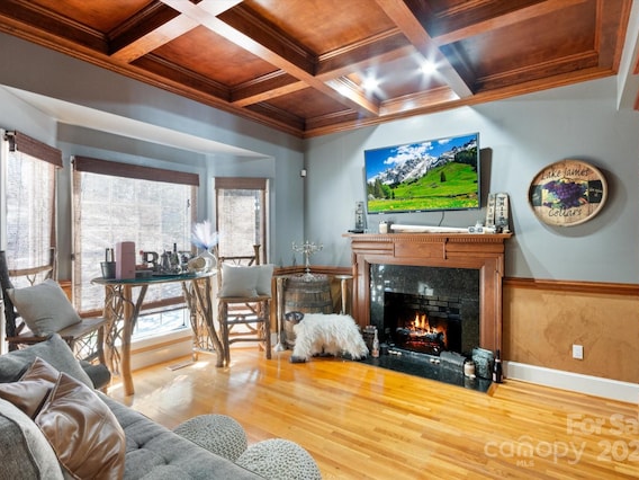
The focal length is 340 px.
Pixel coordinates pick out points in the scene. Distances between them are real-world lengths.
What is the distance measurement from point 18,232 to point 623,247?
15.6ft

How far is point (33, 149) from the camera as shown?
2676mm

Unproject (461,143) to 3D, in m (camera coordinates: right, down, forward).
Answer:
(1.42, -0.96, 3.41)

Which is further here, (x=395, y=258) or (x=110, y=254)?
(x=395, y=258)

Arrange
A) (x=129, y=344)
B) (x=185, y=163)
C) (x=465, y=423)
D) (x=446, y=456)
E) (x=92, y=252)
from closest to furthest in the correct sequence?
(x=446, y=456) < (x=465, y=423) < (x=129, y=344) < (x=92, y=252) < (x=185, y=163)

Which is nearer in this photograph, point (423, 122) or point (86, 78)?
point (86, 78)

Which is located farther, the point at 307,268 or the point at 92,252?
the point at 307,268

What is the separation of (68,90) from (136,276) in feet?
4.91

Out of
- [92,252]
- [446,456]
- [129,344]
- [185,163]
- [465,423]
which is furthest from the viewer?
[185,163]

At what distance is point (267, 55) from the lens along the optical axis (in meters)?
2.65

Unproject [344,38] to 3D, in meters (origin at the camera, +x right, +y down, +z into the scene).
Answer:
(0.20, -1.54, 2.64)

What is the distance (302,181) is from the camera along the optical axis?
4749 mm

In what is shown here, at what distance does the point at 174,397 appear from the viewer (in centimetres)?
288

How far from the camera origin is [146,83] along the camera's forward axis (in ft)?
10.1

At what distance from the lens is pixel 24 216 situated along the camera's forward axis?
8.81 ft

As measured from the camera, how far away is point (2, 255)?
2.32m

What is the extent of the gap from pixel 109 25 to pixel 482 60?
2.98 m

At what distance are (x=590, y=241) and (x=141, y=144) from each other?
4.50 meters

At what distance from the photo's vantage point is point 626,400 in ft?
9.05

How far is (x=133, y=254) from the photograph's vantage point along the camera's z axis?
285cm

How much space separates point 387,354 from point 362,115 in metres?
2.77

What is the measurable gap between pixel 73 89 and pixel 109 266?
1.38 meters

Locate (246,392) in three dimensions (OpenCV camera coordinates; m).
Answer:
(-0.62, 1.31, 2.96)
